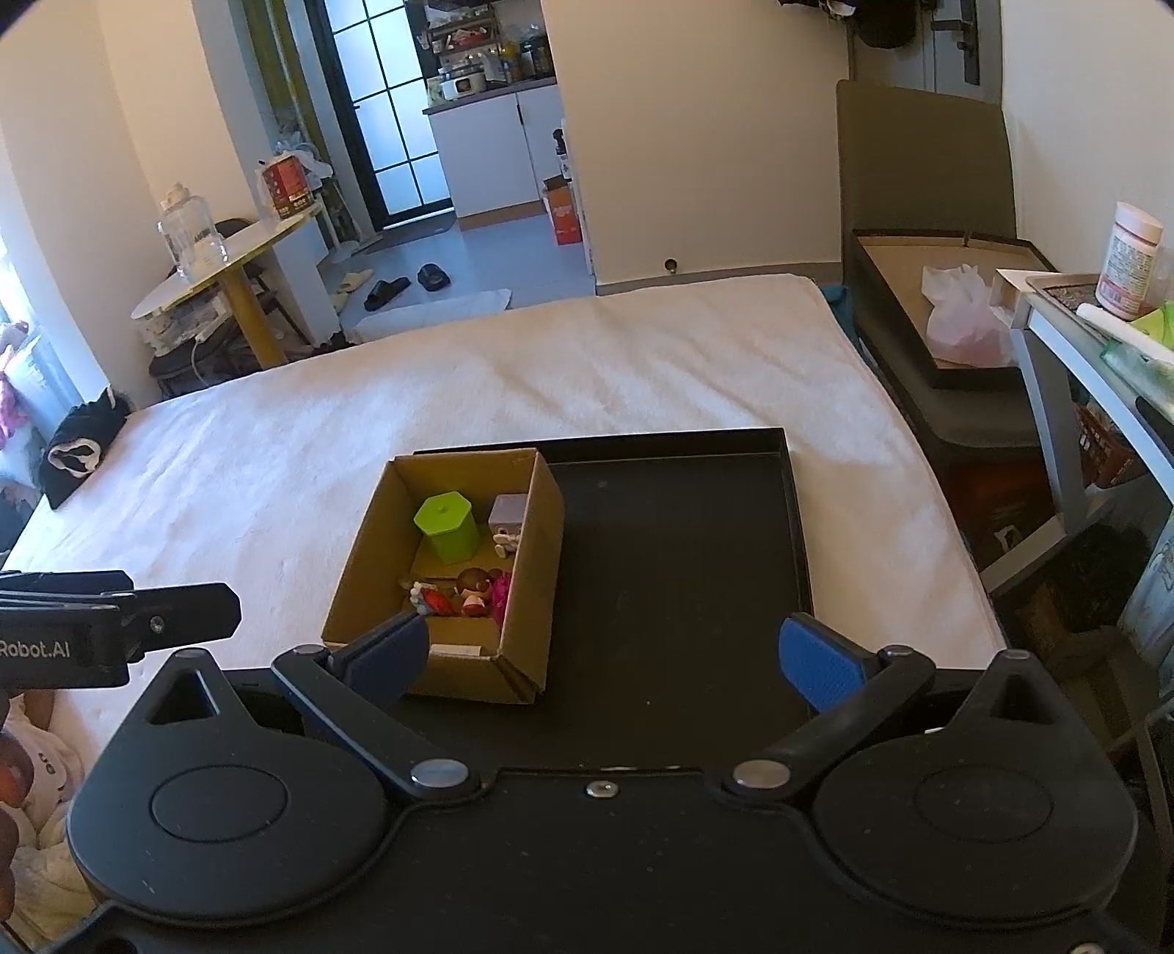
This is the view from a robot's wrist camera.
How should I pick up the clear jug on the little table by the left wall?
Upright, with a steady grip.
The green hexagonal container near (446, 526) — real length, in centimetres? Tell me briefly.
Somewhere around 7.1 cm.
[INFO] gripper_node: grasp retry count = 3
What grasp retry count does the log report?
The log reports a grasp retry count of 3.
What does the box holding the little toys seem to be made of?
It seems to be made of cardboard.
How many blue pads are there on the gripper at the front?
There are two blue pads.
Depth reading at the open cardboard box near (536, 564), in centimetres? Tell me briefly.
Its depth is about 43.5 cm.
